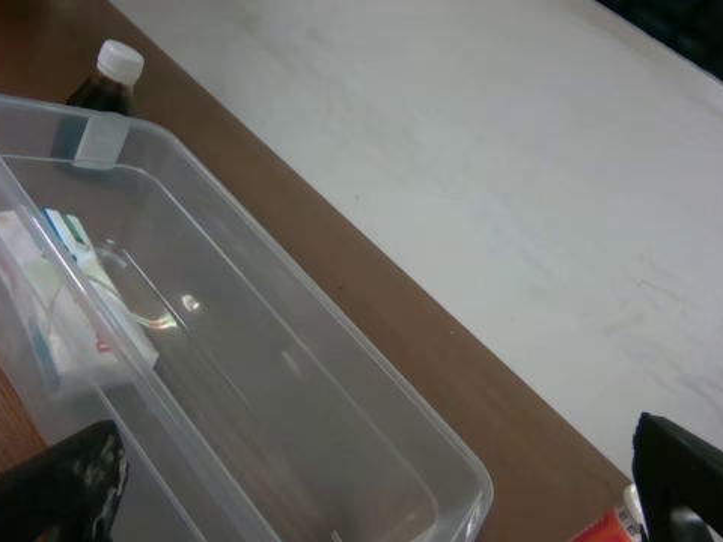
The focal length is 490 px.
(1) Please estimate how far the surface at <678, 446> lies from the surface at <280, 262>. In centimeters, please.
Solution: Somewhere around 25.0 cm.
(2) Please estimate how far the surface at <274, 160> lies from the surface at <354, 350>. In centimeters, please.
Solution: Somewhere around 51.2 cm.
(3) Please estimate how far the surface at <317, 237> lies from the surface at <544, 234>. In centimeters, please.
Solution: Somewhere around 27.8 cm.
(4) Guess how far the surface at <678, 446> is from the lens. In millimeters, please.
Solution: That's 80 mm.
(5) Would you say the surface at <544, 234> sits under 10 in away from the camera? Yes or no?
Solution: no
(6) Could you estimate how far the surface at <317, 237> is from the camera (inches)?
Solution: That's 24.0 in.
